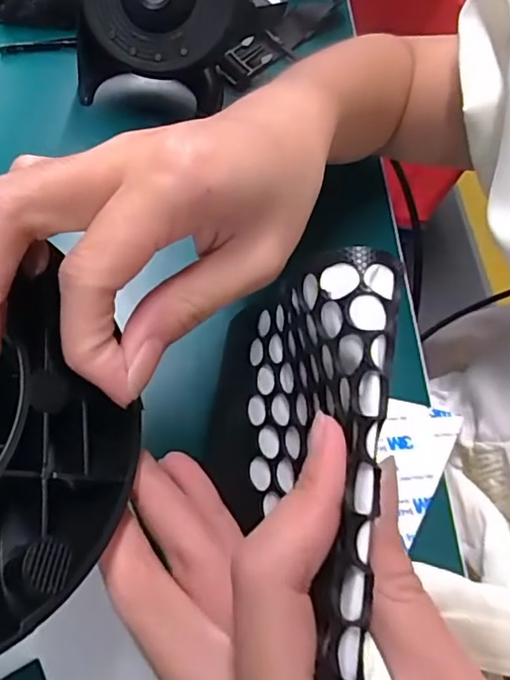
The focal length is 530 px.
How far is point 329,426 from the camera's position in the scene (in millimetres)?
148

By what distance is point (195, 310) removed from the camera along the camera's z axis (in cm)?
15.0

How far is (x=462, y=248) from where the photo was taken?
3.153 ft

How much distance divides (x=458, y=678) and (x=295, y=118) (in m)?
0.156

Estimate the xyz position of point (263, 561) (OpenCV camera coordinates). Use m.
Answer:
(-0.001, 0.046, 0.132)

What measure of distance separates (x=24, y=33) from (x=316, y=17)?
0.272 metres

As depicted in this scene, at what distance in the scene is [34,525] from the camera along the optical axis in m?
0.134

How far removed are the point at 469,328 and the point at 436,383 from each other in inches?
1.66

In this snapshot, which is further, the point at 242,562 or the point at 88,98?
the point at 88,98

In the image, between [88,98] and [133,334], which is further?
[88,98]

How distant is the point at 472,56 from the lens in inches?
10.20

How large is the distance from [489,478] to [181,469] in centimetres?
17.7

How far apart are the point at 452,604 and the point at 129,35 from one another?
0.340 metres

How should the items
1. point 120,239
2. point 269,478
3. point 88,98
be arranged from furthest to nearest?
point 88,98
point 269,478
point 120,239

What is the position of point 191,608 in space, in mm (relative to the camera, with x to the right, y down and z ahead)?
(-18, 63, 146)

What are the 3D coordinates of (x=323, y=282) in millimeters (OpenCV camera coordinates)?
(17, -17, 152)

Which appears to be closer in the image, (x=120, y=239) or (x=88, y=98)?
(x=120, y=239)

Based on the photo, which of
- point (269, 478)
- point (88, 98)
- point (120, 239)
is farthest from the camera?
point (88, 98)

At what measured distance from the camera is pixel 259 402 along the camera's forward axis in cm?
19.9

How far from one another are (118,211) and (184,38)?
25.1 centimetres

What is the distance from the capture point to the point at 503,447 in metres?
0.280

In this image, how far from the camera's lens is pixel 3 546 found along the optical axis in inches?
5.14

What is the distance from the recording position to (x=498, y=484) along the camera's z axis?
28.7 centimetres
